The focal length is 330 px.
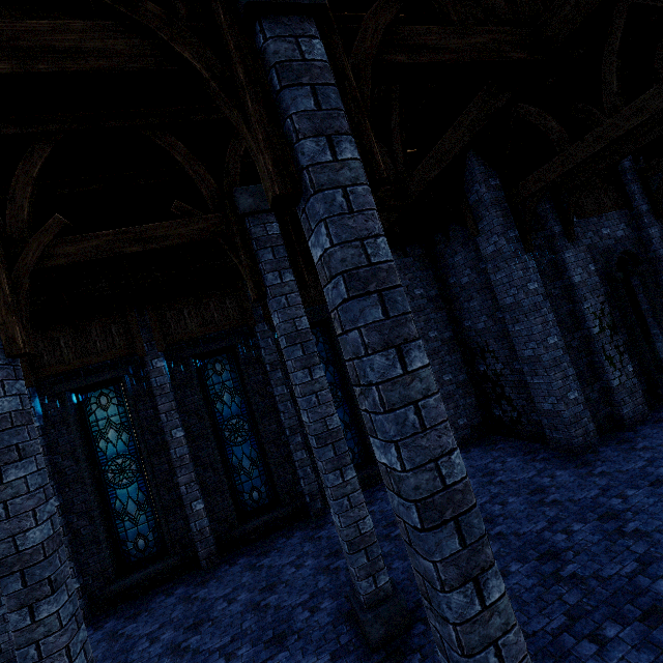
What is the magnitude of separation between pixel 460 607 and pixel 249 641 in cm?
550

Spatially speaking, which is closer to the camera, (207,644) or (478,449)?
(207,644)

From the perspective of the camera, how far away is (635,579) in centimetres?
464

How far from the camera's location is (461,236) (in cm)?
1034

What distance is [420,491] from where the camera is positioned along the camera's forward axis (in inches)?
87.2

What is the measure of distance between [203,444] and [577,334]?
10.9m

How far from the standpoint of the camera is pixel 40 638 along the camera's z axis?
3832mm

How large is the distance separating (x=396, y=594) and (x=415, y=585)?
3.24 feet

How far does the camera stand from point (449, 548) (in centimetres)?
220

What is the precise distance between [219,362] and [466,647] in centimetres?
885

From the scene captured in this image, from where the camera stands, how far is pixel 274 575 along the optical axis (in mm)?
7367

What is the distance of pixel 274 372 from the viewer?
973cm

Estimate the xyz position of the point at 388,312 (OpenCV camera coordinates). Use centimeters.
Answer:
(41, -14, 237)

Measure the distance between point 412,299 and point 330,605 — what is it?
28.3ft

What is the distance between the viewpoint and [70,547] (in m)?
7.89

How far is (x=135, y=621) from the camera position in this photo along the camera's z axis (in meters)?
7.30

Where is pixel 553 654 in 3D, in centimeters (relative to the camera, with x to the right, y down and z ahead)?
(270, 392, 403)

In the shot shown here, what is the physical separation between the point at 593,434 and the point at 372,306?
931 centimetres

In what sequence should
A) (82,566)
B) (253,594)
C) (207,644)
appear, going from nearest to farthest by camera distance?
(207,644) → (253,594) → (82,566)

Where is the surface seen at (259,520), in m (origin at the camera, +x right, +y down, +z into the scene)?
(-1.98, 5.20, 9.11)

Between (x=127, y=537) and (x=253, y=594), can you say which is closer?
(x=253, y=594)

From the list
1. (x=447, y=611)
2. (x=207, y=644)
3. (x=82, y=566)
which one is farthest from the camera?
(x=82, y=566)

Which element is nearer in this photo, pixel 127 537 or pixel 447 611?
pixel 447 611
